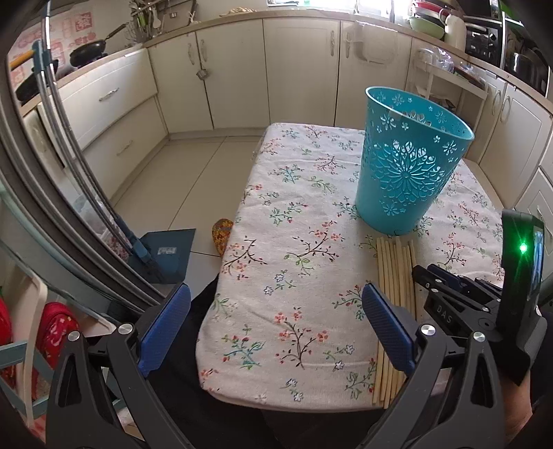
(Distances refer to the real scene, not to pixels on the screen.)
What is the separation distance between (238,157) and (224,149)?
13.7 cm

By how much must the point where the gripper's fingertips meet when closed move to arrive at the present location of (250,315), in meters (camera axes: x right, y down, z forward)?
(-0.024, 0.054, 0.063)

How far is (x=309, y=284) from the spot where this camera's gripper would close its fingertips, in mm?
96

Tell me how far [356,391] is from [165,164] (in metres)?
1.360

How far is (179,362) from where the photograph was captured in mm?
176

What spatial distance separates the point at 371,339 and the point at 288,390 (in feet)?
0.303

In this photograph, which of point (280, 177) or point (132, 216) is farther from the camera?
point (132, 216)

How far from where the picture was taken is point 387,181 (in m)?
0.199

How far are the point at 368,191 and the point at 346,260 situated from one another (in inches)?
3.35

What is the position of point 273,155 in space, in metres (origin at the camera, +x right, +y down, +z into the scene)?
(-0.003, -0.122, 0.363)

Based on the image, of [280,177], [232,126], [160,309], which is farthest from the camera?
[232,126]

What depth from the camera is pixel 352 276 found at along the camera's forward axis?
0.715 feet

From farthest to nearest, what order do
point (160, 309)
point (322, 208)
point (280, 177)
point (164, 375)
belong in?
point (280, 177) → point (322, 208) → point (164, 375) → point (160, 309)

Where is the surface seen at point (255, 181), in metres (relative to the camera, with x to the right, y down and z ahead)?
(-0.030, -0.065, 0.320)

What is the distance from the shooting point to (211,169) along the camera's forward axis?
107.1 centimetres

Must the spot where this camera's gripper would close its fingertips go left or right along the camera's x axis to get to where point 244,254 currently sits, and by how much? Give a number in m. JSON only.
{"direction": "left", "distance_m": 0.035}

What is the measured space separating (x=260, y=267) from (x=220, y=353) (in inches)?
3.99

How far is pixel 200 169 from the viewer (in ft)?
3.546

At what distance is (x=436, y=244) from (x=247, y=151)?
1.087m

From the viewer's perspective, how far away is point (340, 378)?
0.487 ft

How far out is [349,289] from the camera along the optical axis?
0.683 feet

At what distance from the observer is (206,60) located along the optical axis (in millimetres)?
857

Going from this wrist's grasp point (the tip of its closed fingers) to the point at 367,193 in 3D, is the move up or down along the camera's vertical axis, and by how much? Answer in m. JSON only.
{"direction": "up", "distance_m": 0.072}

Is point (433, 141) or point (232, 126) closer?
point (433, 141)

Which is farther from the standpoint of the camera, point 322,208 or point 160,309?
point 322,208

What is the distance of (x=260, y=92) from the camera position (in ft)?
3.293

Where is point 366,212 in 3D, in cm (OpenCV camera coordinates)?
(11.7, -1.5, 25.6)
